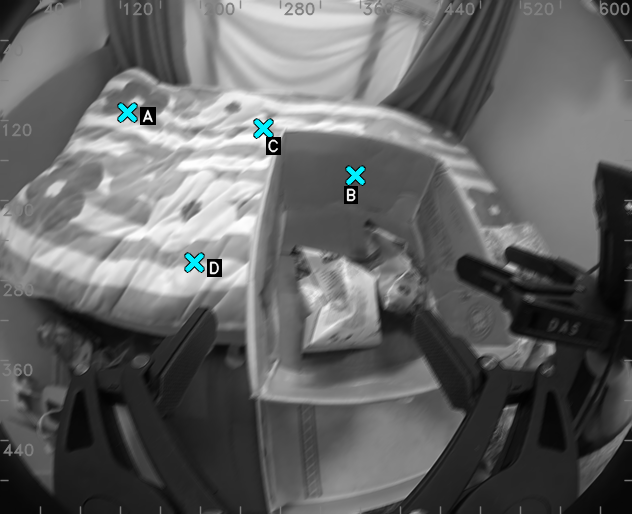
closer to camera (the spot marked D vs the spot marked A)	The spot marked D
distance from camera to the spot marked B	0.377 m
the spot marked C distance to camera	0.879 m
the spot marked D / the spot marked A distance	0.753 m
